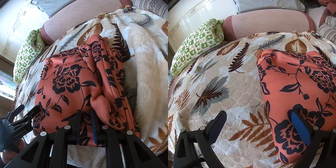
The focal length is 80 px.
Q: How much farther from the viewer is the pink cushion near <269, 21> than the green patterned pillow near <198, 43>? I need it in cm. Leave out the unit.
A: 5.8
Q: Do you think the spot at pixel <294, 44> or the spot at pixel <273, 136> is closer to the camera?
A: spot at pixel <273, 136>
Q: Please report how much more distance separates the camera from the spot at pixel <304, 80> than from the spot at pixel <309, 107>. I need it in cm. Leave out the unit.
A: 3.0
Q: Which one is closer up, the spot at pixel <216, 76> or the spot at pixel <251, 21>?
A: spot at pixel <216, 76>
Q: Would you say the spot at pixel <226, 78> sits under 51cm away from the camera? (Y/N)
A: Y.
